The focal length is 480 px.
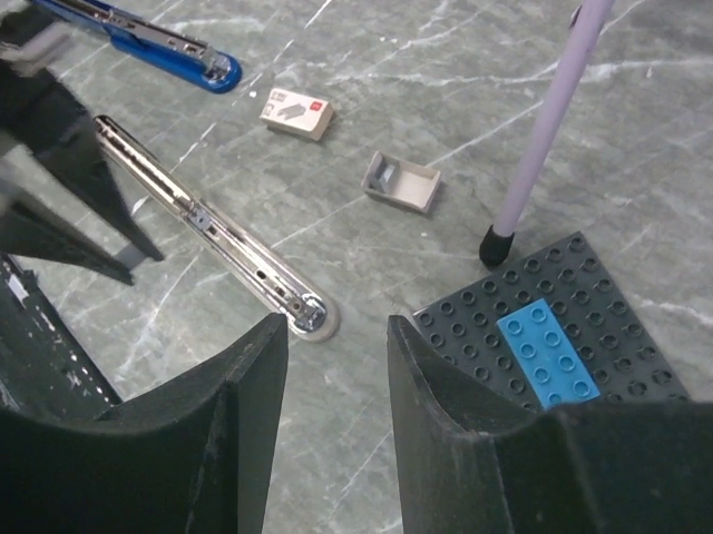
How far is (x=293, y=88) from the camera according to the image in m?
0.417

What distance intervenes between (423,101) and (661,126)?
6.76 inches

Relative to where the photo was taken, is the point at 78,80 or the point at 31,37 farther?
the point at 78,80

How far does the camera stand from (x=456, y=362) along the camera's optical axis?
1.059 feet

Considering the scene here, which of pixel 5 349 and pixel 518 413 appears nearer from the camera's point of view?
pixel 518 413

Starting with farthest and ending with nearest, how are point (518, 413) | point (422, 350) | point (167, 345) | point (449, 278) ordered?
1. point (167, 345)
2. point (449, 278)
3. point (422, 350)
4. point (518, 413)

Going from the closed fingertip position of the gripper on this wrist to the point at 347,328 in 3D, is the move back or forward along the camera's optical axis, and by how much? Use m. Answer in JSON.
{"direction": "forward", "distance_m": 0.205}

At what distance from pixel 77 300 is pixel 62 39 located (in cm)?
32.4

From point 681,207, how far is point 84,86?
531mm

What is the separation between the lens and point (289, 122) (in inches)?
15.26

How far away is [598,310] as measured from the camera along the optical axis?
312 mm

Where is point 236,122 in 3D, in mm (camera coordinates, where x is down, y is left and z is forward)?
(-126, 105, 421)

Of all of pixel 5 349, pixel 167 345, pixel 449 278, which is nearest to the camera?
pixel 449 278

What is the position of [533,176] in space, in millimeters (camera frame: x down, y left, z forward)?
(-54, -105, 289)

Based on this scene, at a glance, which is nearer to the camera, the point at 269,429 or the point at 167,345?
the point at 269,429

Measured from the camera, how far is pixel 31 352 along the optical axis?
40.7 cm

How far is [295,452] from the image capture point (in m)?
0.340

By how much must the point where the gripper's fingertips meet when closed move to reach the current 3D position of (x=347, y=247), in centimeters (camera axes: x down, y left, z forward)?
(-3.3, 0.0, 22.1)

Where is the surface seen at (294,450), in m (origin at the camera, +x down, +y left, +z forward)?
(0.129, 0.044, 0.341)

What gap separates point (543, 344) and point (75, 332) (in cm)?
36.9

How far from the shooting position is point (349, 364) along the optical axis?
0.348 meters

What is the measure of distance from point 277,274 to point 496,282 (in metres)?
0.162

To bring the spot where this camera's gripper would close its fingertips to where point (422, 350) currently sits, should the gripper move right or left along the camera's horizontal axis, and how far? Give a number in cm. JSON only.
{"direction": "right", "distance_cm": 2.2}

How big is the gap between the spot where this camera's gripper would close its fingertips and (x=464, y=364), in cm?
19.6

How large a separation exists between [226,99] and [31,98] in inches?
12.00

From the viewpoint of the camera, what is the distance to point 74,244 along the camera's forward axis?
198 mm

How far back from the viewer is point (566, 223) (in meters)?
0.339
